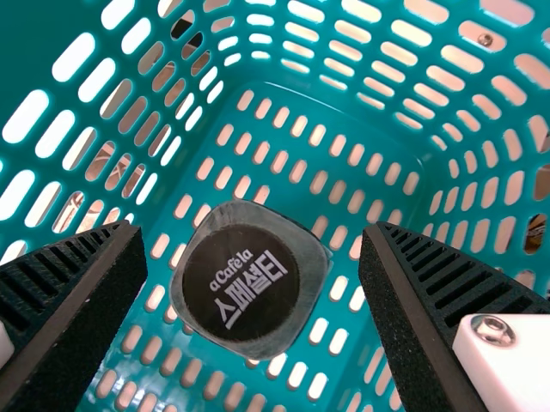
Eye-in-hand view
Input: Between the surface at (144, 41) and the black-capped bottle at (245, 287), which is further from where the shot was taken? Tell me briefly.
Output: My answer is the surface at (144, 41).
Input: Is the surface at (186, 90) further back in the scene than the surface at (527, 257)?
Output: Yes.
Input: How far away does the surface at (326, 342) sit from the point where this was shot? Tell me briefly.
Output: It's roughly 26.6cm from the lens.
